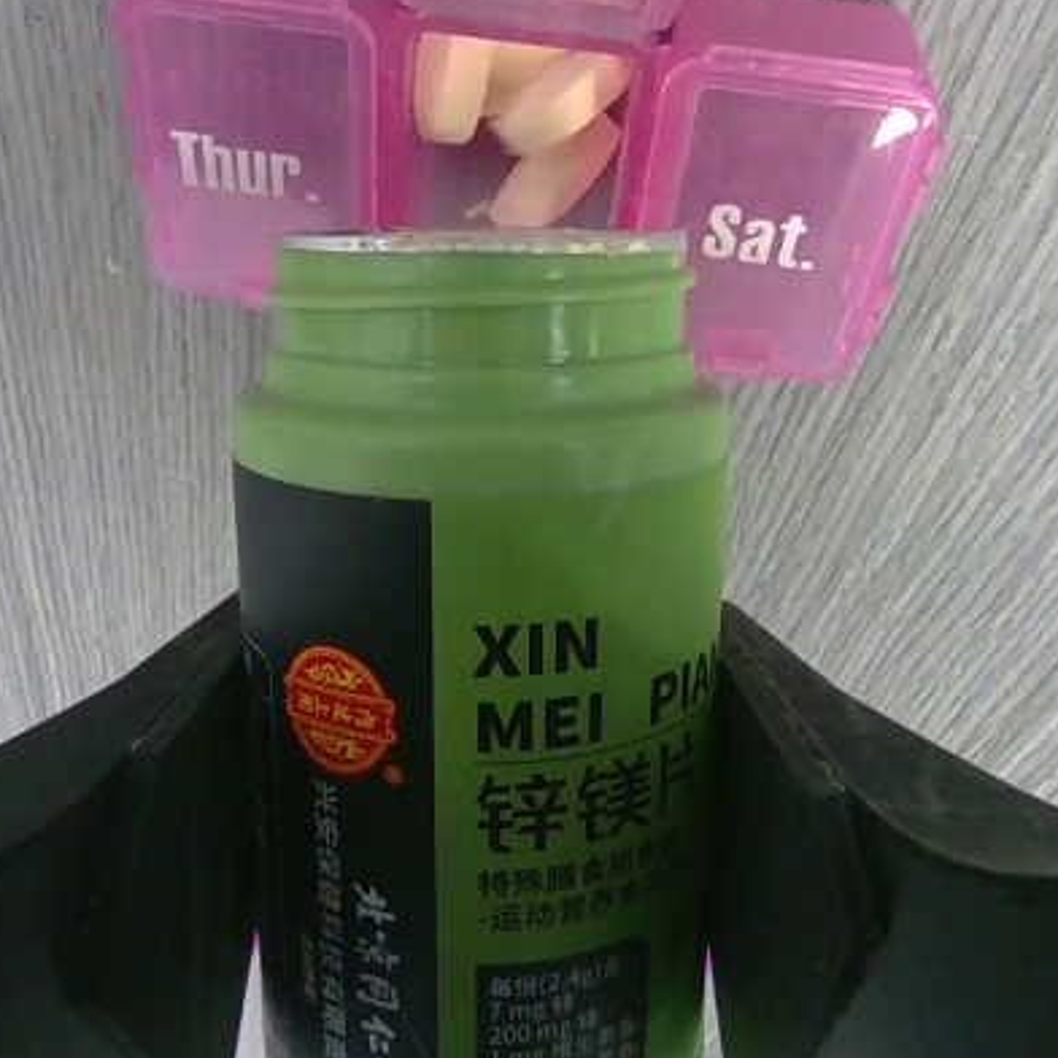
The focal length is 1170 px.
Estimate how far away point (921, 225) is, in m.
0.147
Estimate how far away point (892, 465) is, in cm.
17.7
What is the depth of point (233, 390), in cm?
18.5
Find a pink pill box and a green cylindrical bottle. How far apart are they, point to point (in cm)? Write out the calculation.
Pink pill box: pixel (781, 149), depth ≈ 11.6 cm
Green cylindrical bottle: pixel (479, 419), depth ≈ 9.3 cm
Difference in the image plane ≈ 4.1 cm
Depth difference = 11.6 - 9.3 = 2.3 cm
Total distance = sqrt(difference in the image plane^2 + depth difference^2) = sqrt(4.1^2 + 2.3^2) = 4.7 cm
